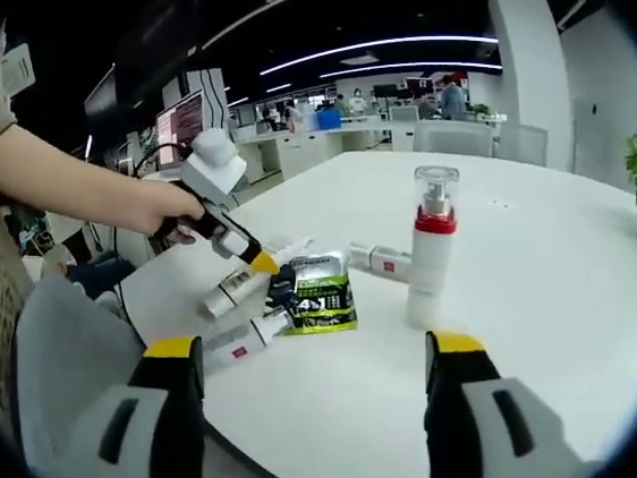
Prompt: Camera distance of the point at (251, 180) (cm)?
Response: The point at (251, 180) sits about 363.6 centimeters away.

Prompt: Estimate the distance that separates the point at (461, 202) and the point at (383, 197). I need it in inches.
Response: It comes to 7.7 inches.

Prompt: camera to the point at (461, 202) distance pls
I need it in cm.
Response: 48.1 centimeters.

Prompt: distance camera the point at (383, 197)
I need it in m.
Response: It's about 0.570 meters away.

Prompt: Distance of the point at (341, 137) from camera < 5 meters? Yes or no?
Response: yes

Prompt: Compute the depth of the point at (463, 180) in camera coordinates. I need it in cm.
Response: It's about 60.2 centimeters away.

